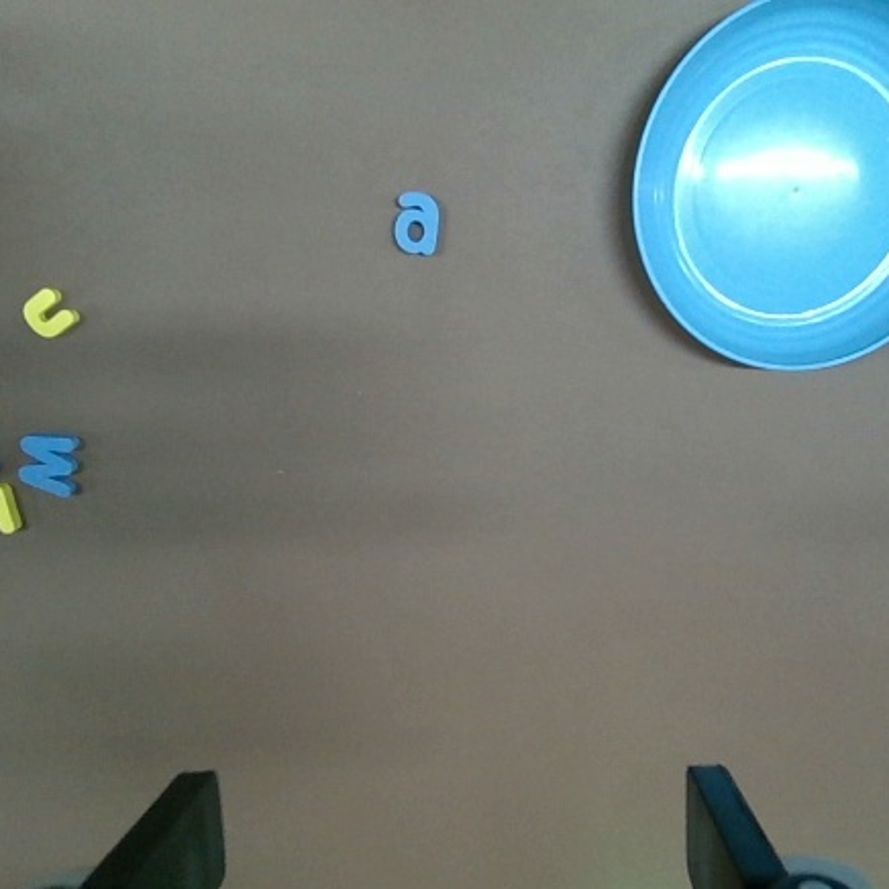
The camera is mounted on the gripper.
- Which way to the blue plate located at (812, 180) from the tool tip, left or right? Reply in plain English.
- I'm going with right.
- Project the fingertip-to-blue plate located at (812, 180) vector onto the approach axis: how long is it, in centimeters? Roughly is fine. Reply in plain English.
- It's 30 cm.
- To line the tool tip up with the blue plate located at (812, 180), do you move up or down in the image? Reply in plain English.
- Should be up.
